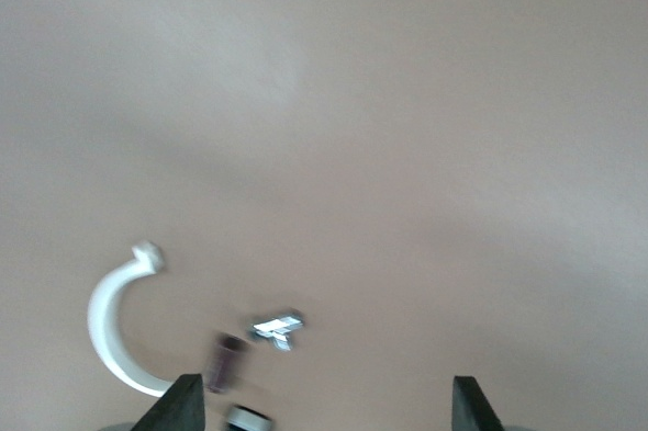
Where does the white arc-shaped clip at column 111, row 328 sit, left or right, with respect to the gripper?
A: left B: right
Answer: A
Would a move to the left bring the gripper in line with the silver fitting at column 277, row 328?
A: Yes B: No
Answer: A
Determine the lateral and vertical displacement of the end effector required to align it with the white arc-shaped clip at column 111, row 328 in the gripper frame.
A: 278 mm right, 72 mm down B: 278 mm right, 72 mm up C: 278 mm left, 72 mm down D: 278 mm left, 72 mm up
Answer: C
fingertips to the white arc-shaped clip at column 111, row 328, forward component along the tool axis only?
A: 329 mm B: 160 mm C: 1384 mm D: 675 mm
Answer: A
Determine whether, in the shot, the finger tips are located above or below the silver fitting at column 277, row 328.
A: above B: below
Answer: B
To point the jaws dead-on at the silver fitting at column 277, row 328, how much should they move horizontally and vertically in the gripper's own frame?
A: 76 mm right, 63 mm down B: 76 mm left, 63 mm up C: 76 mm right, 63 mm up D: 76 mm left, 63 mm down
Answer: D
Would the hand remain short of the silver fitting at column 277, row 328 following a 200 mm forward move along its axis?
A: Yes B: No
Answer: A
